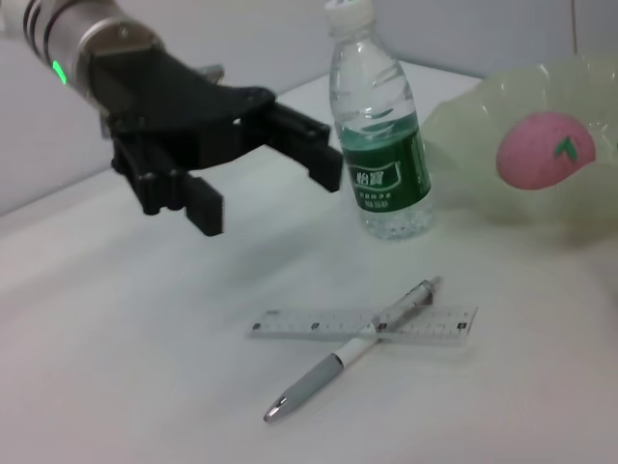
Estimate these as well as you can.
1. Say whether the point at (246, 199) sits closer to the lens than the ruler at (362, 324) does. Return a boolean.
False
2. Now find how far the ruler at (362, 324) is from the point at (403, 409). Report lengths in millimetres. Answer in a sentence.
The straight-line distance between the point at (403, 409) and the ruler at (362, 324) is 76 millimetres.
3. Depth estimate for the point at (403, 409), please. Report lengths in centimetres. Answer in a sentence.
The point at (403, 409) has a depth from the camera of 31.8 centimetres.
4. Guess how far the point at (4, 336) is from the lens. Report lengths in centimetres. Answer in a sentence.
In camera coordinates, the point at (4, 336) has a depth of 50.1 centimetres.
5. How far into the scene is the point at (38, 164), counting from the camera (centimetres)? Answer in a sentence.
Measured from the camera, the point at (38, 164) is 74.9 centimetres away.
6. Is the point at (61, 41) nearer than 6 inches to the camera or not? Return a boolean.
False
